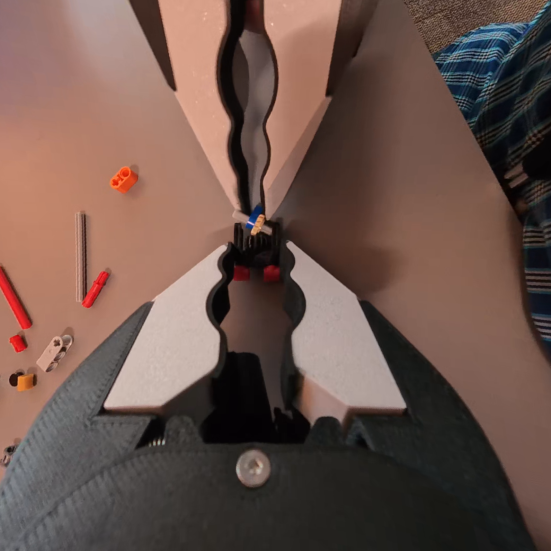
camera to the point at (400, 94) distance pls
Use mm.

Somewhere near 157 millimeters.

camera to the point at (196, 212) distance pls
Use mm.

Somewhere near 161 millimeters.

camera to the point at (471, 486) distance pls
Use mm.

Somewhere near 53 millimeters.

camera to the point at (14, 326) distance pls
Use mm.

Somewhere near 163 millimeters.

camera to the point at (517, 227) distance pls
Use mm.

Somewhere near 146 millimeters.

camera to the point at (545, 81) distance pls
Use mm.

Somewhere near 119 millimeters.

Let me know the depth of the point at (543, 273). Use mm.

Estimated at 133 millimeters.

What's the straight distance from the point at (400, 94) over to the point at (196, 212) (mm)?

It comes to 129 millimeters.

